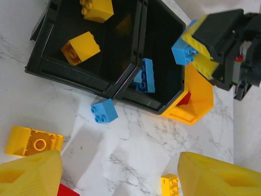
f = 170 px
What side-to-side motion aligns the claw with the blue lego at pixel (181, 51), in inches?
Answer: 3.4 inches to the right.
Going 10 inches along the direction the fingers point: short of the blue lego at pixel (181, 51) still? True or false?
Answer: False.
